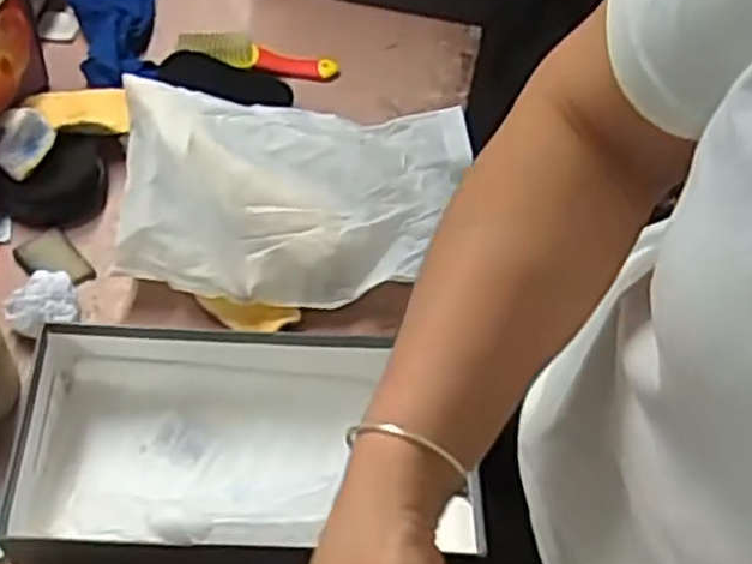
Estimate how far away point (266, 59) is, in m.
0.878
